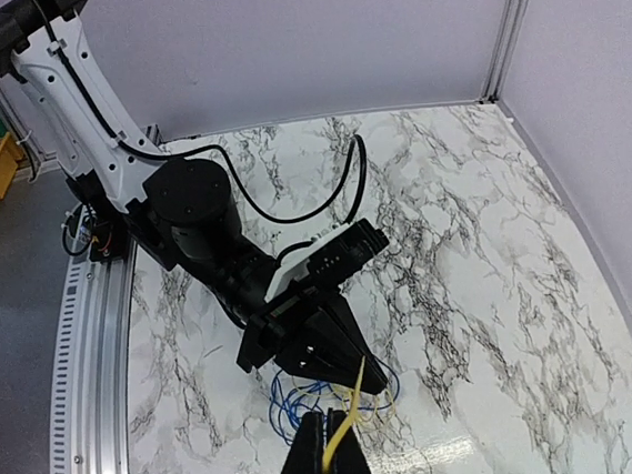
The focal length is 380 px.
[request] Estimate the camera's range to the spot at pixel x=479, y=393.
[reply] Around 15.9 inches.
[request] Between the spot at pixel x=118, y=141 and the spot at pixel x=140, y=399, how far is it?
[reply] ~12.4 inches
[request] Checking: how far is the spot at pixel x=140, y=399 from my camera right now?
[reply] The camera is 16.4 inches from the spot at pixel x=140, y=399.
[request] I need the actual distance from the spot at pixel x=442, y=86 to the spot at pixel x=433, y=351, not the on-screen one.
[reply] 22.5 inches
